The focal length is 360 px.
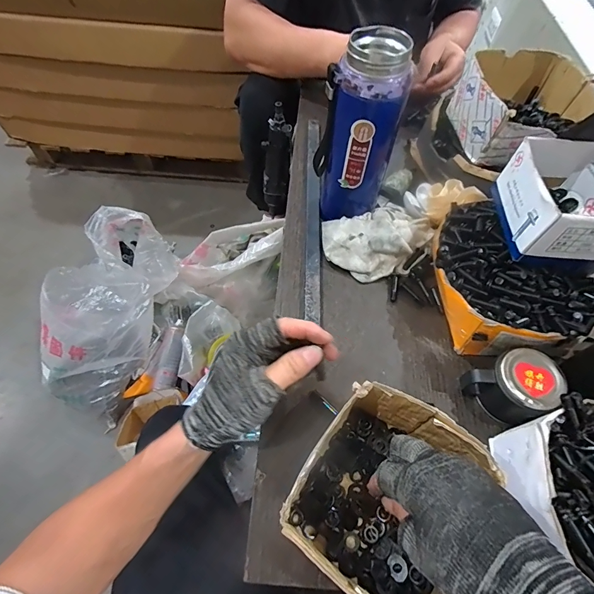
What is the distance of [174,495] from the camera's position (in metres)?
0.338

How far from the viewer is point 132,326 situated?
0.868 metres

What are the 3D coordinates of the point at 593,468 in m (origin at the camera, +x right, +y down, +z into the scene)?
(0.233, 0.135, 0.279)

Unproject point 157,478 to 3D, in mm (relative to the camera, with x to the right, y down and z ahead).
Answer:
(-124, 162, 316)

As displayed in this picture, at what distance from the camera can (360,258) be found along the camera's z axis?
0.458 m

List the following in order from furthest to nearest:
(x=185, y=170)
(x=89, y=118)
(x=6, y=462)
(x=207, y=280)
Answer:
(x=185, y=170) → (x=89, y=118) → (x=6, y=462) → (x=207, y=280)

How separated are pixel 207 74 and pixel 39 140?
71.1 cm

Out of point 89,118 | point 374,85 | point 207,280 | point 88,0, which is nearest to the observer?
point 374,85

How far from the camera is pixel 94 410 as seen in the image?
947 mm

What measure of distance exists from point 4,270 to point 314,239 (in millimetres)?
1231

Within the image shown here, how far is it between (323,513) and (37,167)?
1.754 m

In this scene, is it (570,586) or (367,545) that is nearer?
(570,586)

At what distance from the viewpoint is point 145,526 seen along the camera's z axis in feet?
1.086

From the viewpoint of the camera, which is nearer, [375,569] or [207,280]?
[375,569]

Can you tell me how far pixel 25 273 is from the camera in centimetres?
119.3

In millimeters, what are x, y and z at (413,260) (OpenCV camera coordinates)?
(155, -48, 473)

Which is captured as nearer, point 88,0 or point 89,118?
point 88,0

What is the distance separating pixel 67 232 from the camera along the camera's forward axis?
47.44 inches

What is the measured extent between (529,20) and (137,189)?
1341mm

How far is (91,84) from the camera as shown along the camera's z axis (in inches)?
46.73

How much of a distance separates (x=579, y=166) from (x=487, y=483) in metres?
0.370

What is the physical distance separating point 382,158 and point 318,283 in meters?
0.171

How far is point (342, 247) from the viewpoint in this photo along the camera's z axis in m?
0.463
